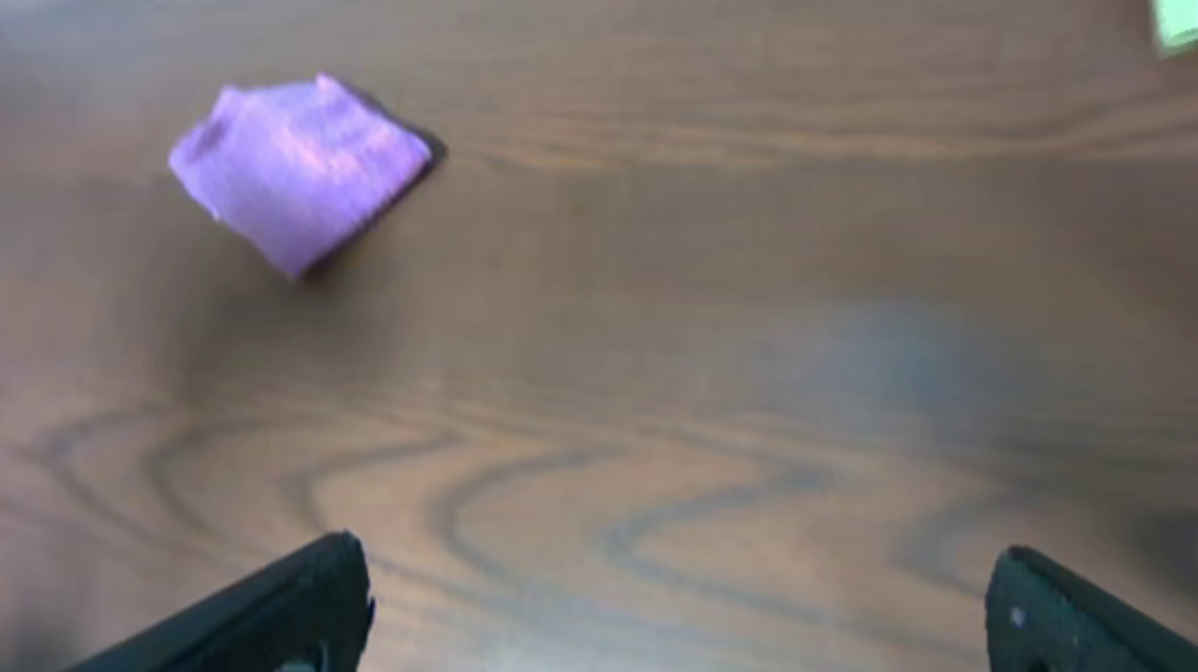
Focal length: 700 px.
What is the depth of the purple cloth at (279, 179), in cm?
48.1
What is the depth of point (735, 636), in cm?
30.6
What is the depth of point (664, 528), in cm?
33.4
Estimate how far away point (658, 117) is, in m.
0.447
